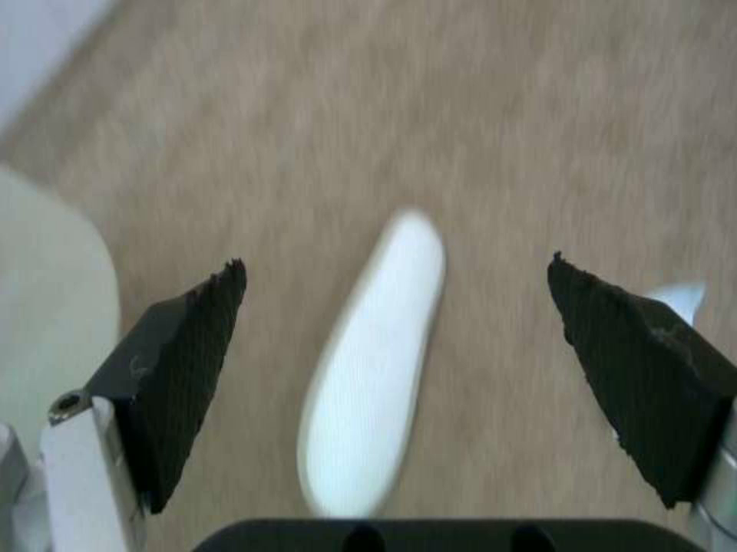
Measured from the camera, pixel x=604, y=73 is 47.7 centimeters away.
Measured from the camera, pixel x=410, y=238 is 38.8 centimeters away.
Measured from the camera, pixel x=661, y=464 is 8.2 centimeters away.
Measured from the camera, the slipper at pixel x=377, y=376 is 34.5 centimeters away.
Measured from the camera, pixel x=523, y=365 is 36.9 centimeters away.
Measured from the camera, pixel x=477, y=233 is 42.4 centimeters away.
